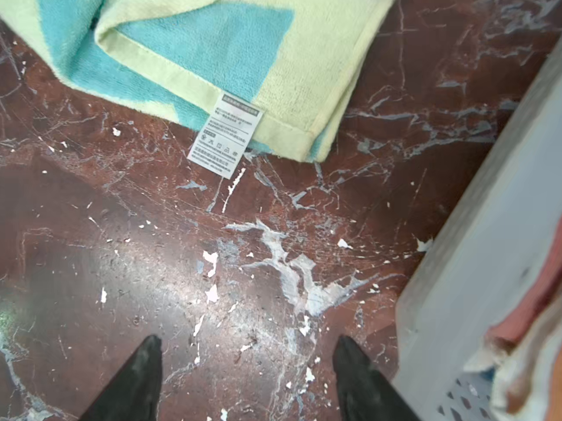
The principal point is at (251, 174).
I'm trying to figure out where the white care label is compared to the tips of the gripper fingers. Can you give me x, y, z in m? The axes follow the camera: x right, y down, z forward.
[-0.016, -0.071, 0.094]
